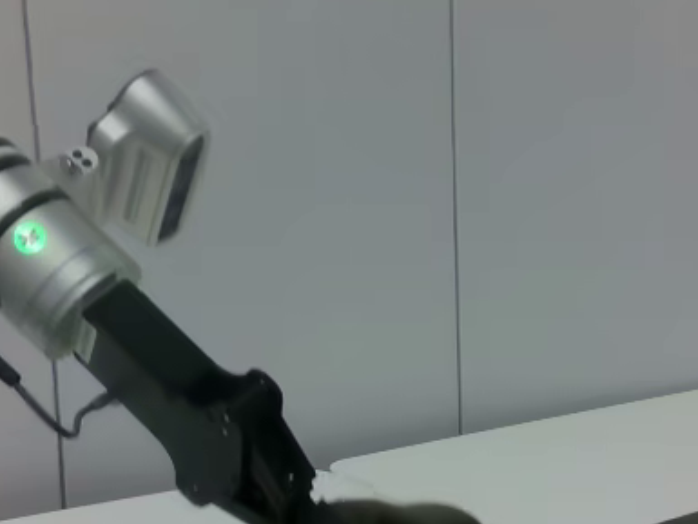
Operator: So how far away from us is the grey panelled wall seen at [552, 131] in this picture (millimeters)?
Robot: 1101 millimeters
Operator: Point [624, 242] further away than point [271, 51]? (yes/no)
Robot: yes
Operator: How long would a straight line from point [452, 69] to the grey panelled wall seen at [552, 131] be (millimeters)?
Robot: 129 millimeters
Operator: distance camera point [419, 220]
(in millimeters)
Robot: 1035 millimeters
